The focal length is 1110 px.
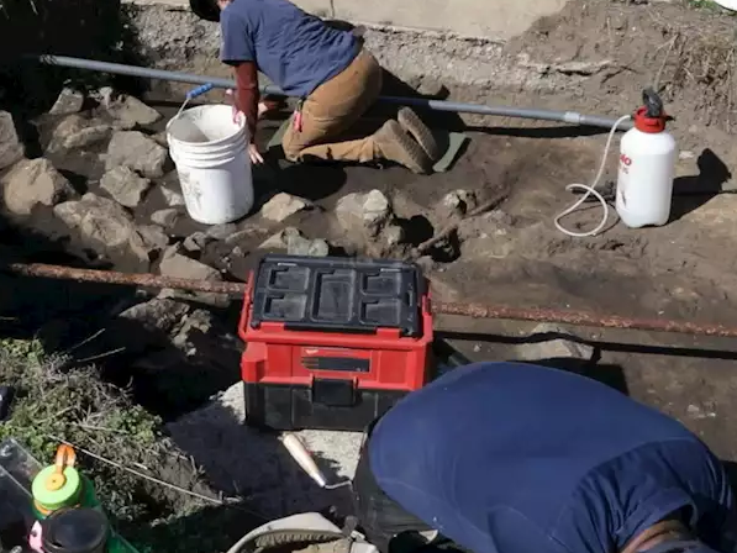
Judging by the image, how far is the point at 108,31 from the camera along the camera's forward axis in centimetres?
729

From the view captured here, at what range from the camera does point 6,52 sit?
6.73 m

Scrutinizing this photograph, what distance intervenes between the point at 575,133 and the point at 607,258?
125 cm

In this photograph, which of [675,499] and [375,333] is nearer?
[675,499]

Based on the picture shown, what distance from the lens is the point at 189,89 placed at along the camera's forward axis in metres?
7.29

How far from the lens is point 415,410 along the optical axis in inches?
138

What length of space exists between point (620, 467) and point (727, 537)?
1.69 ft

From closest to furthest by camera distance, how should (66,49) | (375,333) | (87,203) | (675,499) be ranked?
(675,499) < (375,333) < (87,203) < (66,49)

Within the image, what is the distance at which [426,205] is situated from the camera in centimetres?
631

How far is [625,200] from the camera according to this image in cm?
596

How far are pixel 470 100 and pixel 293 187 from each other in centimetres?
139

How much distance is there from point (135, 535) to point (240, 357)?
1680 mm

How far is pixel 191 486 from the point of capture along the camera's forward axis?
12.0 ft

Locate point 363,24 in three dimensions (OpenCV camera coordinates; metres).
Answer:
(-0.03, -1.62, 7.12)

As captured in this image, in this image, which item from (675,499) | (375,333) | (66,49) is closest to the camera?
(675,499)

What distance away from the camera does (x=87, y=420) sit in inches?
148

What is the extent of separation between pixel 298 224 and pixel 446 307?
1.59 metres

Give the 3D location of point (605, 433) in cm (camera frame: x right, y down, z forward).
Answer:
(67, 45, 315)

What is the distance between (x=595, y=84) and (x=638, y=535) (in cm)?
424

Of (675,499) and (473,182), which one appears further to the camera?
(473,182)

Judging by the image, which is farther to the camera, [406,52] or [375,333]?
[406,52]

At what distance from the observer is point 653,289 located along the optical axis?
5.59 meters

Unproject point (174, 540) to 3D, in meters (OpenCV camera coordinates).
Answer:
(-0.60, 0.81, 3.42)
